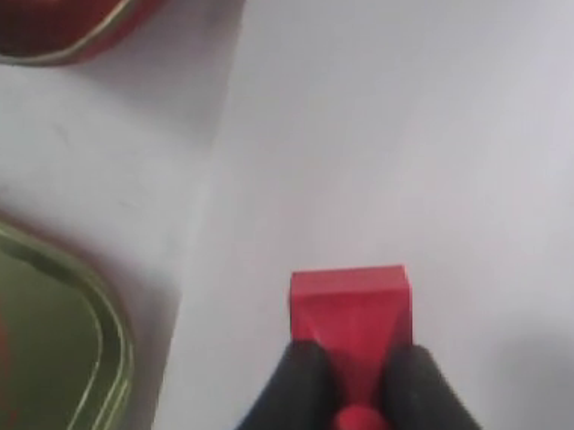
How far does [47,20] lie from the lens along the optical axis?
0.155 metres

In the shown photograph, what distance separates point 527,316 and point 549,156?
1.49 inches

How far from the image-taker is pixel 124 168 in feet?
0.562

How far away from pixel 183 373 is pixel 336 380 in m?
0.071

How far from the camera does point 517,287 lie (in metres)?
0.171

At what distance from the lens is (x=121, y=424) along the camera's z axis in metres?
0.181

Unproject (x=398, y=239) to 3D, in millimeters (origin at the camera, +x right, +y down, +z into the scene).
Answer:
(26, 6, 171)

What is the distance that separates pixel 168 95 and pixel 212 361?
0.204 ft

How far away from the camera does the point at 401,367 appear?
10.6 centimetres

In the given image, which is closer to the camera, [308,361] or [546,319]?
[308,361]

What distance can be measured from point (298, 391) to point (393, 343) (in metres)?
0.021

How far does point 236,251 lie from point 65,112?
0.048 m

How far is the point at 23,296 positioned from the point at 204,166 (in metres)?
0.051

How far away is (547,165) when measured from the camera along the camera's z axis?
0.545 ft

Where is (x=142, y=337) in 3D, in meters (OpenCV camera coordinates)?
(-0.034, 0.029, 0.177)

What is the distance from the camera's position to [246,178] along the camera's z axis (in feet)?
0.558

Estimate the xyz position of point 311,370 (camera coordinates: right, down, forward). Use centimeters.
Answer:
(0.4, 2.3, 11.0)

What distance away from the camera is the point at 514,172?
0.547 feet

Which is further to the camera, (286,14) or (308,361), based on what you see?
(286,14)

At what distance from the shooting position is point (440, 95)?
0.165m

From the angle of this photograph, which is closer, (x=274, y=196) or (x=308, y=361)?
(x=308, y=361)
